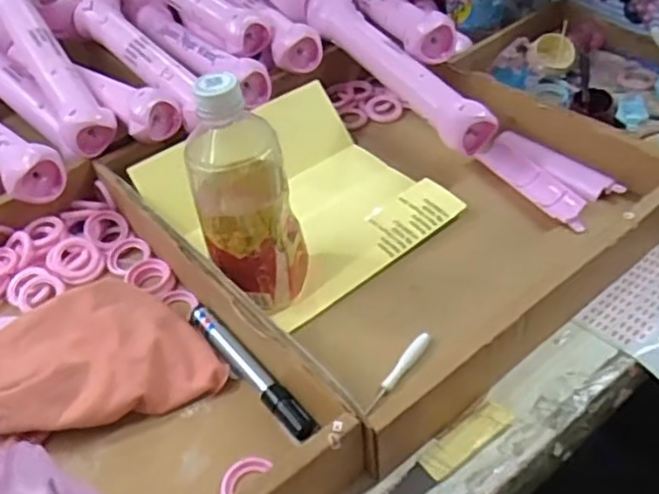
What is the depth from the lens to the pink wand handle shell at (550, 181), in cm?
61.0
